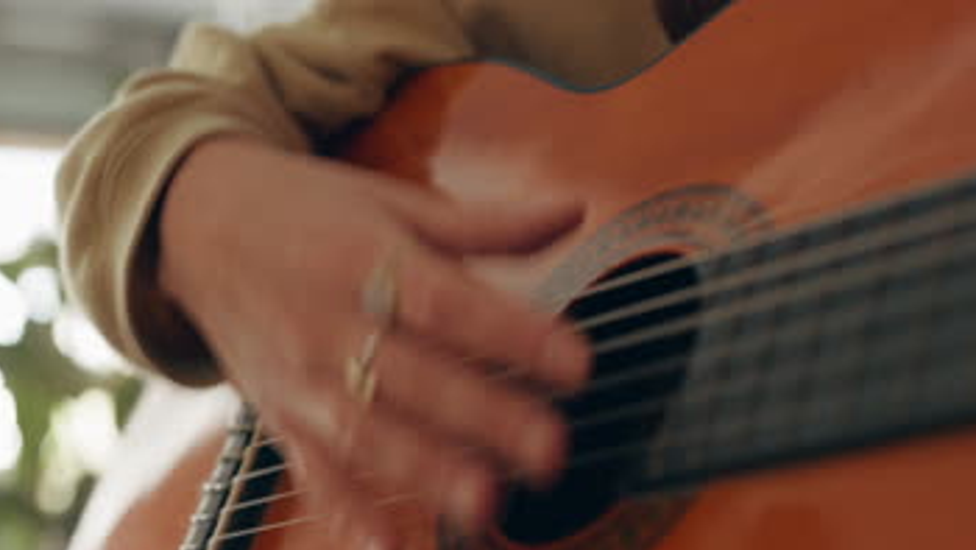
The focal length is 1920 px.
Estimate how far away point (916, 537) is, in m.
0.44
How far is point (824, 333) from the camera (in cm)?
45.9
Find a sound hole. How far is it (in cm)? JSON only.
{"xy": [612, 400], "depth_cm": 52.5}
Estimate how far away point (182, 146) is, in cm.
65.5
